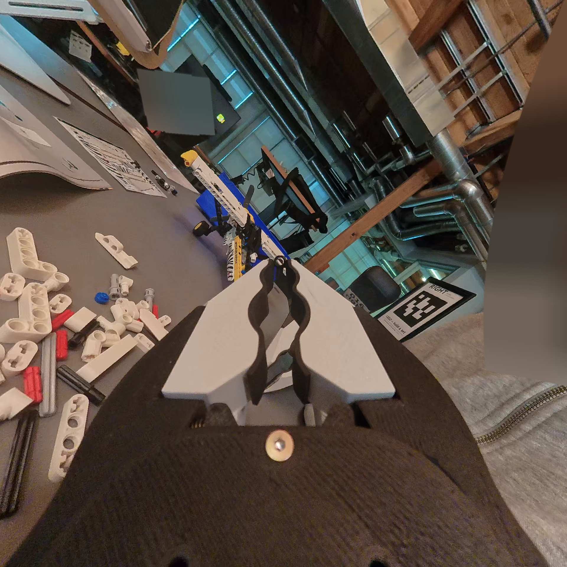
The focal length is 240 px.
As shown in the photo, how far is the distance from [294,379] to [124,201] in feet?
0.998

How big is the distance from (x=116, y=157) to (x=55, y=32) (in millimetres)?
2623

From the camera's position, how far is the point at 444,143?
95.04 inches

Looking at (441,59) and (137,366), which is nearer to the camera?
(137,366)

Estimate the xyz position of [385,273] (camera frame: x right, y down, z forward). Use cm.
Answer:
(11.1, -1.1, 25.9)

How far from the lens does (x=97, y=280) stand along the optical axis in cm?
16.5

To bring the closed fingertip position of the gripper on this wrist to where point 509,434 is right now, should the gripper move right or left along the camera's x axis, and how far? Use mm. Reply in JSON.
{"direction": "right", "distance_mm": 153}

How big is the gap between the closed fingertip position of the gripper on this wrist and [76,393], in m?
0.123

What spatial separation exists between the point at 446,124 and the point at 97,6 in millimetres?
3022

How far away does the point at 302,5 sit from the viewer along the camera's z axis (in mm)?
3388

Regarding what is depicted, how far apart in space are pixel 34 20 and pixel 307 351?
335.4cm

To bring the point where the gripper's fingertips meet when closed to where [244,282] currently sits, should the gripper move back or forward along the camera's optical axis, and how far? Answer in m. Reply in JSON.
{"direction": "back", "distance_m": 0.043}

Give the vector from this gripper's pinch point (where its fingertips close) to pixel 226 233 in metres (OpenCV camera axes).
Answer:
(-0.100, -0.073, 0.264)

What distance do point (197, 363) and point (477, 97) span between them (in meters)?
3.838

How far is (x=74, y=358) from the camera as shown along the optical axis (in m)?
0.118

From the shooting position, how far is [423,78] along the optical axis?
2253mm

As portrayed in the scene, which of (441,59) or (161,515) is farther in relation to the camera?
(441,59)

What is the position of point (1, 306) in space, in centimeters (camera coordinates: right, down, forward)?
(-12.7, 1.0, 10.7)

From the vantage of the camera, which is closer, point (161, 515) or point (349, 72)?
point (161, 515)

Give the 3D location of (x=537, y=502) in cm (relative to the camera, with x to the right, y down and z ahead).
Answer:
(14.6, 12.6, 13.7)

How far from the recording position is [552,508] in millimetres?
132

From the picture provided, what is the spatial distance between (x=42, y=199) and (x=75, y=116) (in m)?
0.264

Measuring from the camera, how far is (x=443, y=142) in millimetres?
2414

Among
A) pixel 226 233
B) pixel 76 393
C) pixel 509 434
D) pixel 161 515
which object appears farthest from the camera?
pixel 226 233

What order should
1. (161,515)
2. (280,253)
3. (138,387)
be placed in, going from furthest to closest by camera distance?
(280,253)
(138,387)
(161,515)

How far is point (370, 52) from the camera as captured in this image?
2286mm

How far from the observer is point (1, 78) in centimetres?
23.9
